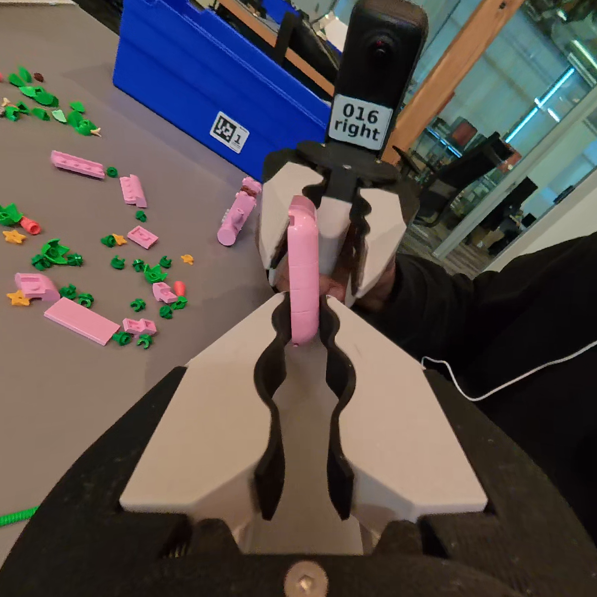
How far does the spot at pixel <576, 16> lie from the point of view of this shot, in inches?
I'd estimate 169.3 in.
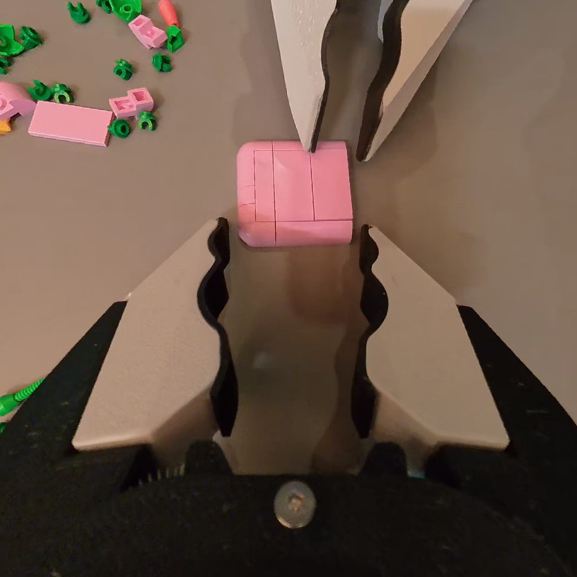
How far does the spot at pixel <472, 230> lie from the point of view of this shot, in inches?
I'd estimate 6.2 in.
